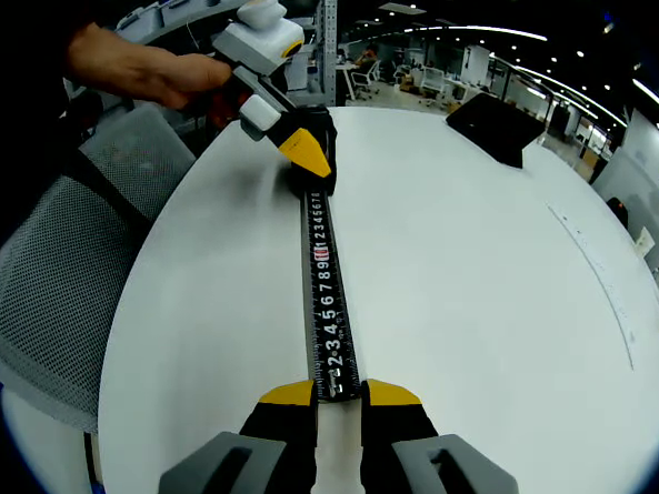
Query: what is distance of the case @ (329,140) to the camera
[cm] No need to be exact. Just the number.
Result: 22
Query: If I'm looking through this camera, how far away is the blade @ (323,304)? [cm] No need to be exact. Just the number.
Result: 14
Query: Camera distance of the spot at (482,413)? [cm] No need to be exact. Just the number.
Result: 10
Query: I want to know how far the spot at (436,177) is from the camera. [cm] No need to be exact. Just the number.
Result: 28
